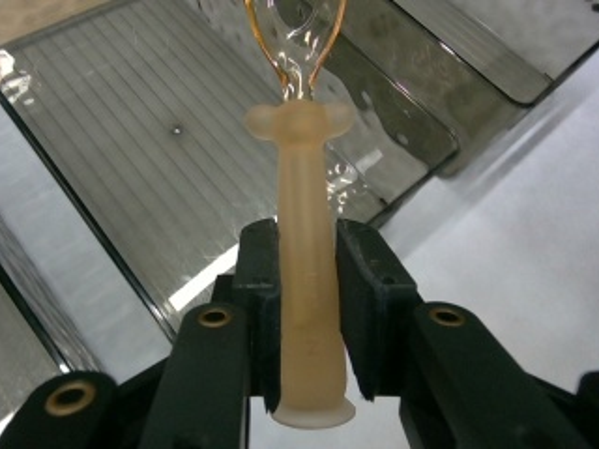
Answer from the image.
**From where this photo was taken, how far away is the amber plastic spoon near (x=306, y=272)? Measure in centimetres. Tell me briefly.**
From the lens, the amber plastic spoon near (x=306, y=272) is about 8.4 cm away.

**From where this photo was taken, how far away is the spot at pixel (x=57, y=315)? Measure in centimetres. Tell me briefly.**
From the lens, the spot at pixel (x=57, y=315) is about 19.0 cm away.

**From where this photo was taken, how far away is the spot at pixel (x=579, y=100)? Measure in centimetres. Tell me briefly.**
From the lens, the spot at pixel (x=579, y=100) is about 33.7 cm away.

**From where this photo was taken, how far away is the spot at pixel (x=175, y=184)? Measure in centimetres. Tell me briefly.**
From the lens, the spot at pixel (x=175, y=184) is about 23.8 cm away.

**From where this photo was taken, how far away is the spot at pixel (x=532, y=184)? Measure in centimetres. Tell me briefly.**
From the lens, the spot at pixel (x=532, y=184) is about 29.1 cm away.

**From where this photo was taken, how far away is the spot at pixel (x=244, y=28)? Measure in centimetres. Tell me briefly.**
From the lens, the spot at pixel (x=244, y=28) is about 27.5 cm away.

